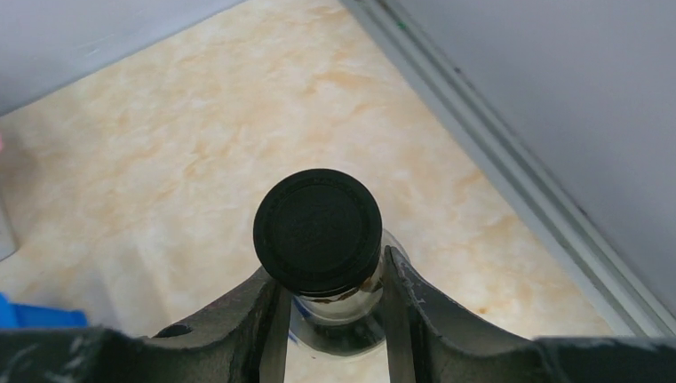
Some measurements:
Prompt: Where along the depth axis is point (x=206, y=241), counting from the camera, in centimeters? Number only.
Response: 35.8

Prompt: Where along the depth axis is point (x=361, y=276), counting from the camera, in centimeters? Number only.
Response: 9.8

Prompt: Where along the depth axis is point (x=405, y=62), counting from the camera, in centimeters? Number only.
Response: 43.4

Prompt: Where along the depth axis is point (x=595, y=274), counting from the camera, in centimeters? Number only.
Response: 32.6

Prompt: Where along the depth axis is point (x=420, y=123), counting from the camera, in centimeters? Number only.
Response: 38.7

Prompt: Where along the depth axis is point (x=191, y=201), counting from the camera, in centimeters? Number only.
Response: 37.5

